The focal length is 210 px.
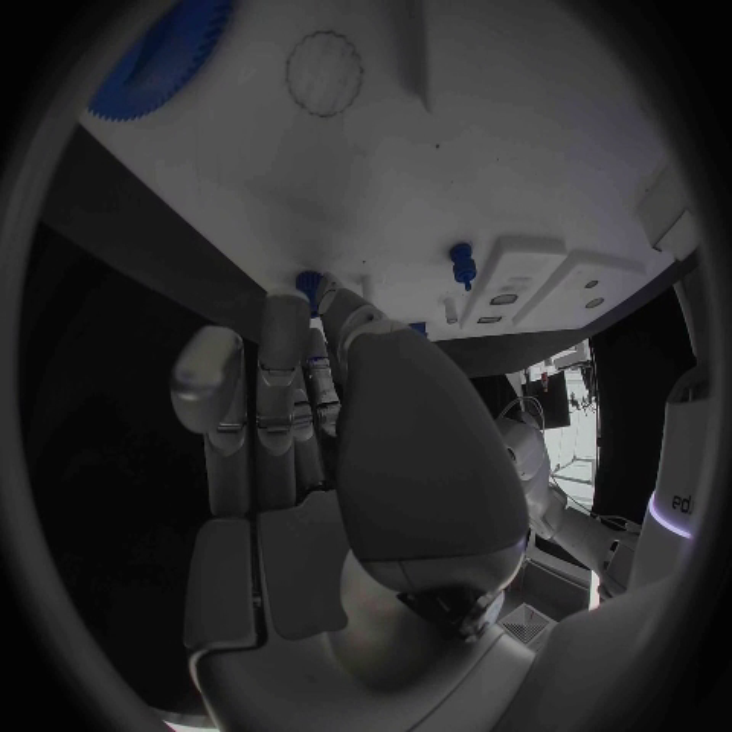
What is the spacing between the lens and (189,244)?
90 mm

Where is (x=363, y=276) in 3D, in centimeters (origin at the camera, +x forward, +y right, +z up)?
(13.8, 0.3, 4.9)

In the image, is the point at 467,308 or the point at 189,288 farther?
the point at 467,308

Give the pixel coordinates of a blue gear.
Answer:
(151,63)

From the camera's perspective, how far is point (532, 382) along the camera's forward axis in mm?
1343

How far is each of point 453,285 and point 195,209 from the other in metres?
0.17

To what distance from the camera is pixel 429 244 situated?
108mm

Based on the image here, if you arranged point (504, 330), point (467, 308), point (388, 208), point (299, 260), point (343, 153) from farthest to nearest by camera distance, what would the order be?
point (504, 330), point (467, 308), point (299, 260), point (388, 208), point (343, 153)

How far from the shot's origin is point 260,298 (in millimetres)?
157

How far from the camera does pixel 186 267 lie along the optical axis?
0.11 metres

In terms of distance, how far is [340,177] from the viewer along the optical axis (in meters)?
0.07

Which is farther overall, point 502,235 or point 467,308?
point 467,308

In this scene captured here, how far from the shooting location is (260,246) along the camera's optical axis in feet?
0.34

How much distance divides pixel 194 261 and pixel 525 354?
20.95 inches

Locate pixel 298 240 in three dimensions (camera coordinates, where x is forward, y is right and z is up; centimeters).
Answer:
(10.3, -3.4, 5.5)

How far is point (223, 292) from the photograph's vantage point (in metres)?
0.14

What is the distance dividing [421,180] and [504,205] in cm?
4.5

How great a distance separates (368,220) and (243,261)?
0.261ft
